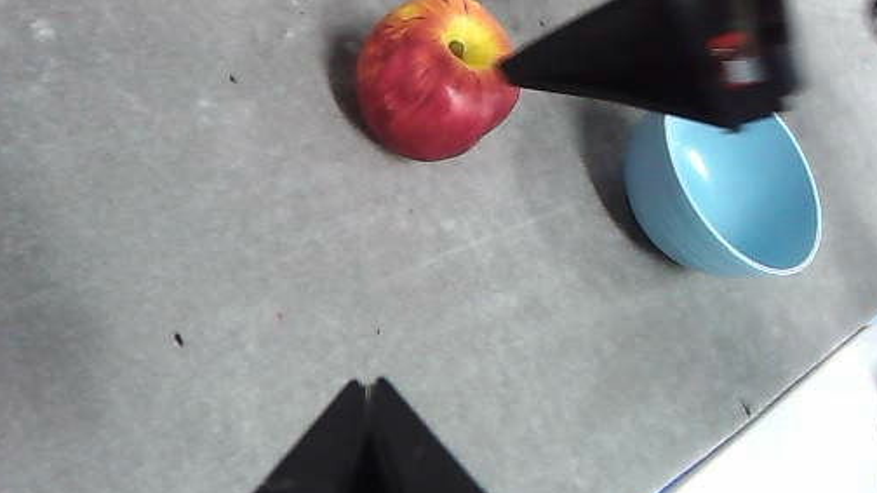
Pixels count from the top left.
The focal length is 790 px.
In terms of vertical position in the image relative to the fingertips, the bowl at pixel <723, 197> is further up.
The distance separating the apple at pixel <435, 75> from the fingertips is 24.8 centimetres.
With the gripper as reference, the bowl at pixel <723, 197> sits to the right.
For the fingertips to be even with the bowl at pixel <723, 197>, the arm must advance 35.7 centimetres.
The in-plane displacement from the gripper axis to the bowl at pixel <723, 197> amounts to 21.7 centimetres right and 9.3 centimetres down.
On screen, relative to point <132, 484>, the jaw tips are higher.
